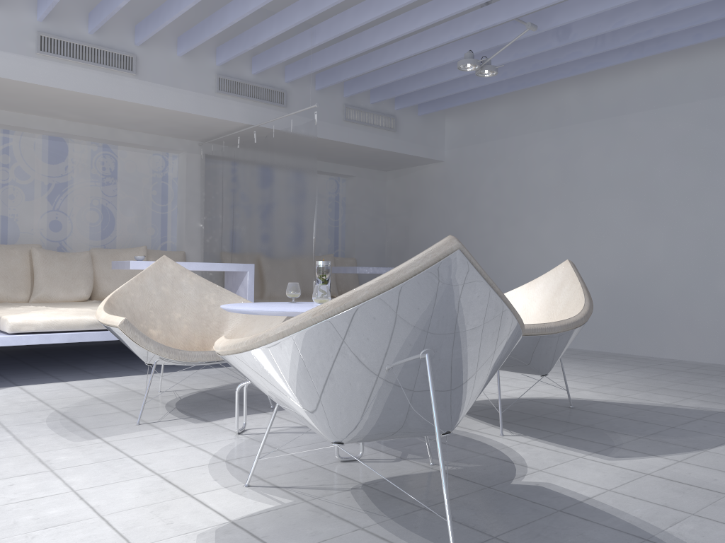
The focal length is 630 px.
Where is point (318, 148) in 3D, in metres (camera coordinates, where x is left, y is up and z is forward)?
(0.46, 1.30, 6.60)

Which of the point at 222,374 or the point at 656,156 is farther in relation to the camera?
the point at 656,156

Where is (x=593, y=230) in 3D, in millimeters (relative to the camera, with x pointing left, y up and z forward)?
(-2145, 378, 5825)

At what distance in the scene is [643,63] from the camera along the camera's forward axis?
549 centimetres

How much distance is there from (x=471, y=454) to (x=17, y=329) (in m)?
2.64

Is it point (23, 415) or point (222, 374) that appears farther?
point (222, 374)

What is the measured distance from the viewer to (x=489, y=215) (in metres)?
6.75

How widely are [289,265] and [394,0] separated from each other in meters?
2.15

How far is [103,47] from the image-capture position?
476 cm

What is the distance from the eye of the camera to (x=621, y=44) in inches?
189

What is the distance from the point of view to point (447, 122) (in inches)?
285

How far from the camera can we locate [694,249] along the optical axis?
5140 mm

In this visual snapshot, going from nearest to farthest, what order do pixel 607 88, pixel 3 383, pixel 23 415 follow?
pixel 23 415 → pixel 3 383 → pixel 607 88

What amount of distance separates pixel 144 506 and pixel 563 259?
16.6 feet

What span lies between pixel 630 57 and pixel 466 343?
443cm

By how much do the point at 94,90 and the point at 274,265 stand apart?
6.27 feet

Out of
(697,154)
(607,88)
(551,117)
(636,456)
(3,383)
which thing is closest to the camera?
(636,456)

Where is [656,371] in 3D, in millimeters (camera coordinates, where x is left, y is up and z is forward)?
(-2123, -723, 4530)

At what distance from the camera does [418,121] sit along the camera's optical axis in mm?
6973

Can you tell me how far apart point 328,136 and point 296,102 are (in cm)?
47

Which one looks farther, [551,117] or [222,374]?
[551,117]

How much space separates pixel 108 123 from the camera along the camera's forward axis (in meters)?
5.64

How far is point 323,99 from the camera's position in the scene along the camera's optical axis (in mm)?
6137
